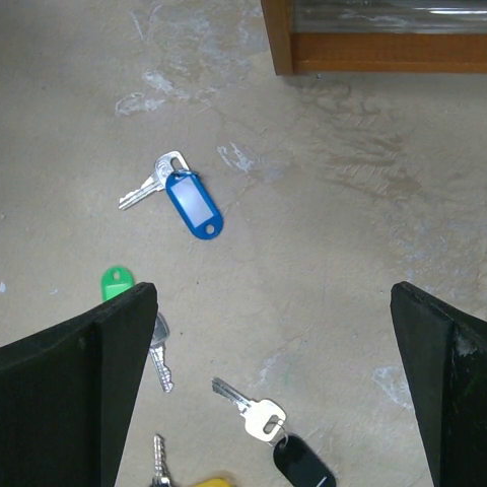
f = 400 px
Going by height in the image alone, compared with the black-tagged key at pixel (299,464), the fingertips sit higher.
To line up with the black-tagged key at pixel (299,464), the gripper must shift right.
